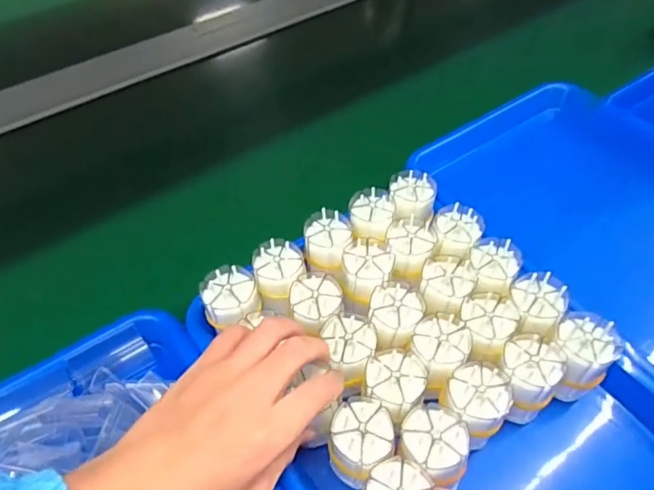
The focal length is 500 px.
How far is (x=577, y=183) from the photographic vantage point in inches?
22.58

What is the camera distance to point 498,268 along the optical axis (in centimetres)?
36.9

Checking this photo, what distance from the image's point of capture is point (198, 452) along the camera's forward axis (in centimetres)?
23.8

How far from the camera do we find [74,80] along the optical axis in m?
0.690

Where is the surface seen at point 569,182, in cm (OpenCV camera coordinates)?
(28.0, -7.2, 57.7)

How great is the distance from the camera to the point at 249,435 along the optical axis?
240 mm

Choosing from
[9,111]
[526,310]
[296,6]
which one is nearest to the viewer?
[526,310]

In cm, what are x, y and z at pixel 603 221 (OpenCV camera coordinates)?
(30.6, -2.7, 55.4)

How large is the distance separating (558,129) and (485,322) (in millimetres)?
340

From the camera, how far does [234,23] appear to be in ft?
2.528

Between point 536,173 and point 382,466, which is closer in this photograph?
point 382,466

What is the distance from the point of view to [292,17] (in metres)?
0.791

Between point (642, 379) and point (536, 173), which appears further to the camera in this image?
point (536, 173)

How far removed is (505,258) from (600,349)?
0.087m

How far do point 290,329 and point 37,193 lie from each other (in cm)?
120.2

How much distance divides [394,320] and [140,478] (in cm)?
18.1

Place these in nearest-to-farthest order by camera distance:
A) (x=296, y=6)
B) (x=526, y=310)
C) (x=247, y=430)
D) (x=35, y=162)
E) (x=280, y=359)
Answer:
(x=247, y=430), (x=280, y=359), (x=526, y=310), (x=296, y=6), (x=35, y=162)

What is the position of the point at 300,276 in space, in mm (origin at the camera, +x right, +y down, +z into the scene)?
(-20, 23, 366)

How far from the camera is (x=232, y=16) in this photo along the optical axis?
2.519 ft

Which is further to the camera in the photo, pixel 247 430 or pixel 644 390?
pixel 644 390

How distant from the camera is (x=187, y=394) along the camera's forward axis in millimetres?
255

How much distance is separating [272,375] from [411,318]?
121 millimetres

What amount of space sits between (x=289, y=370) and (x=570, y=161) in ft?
1.522
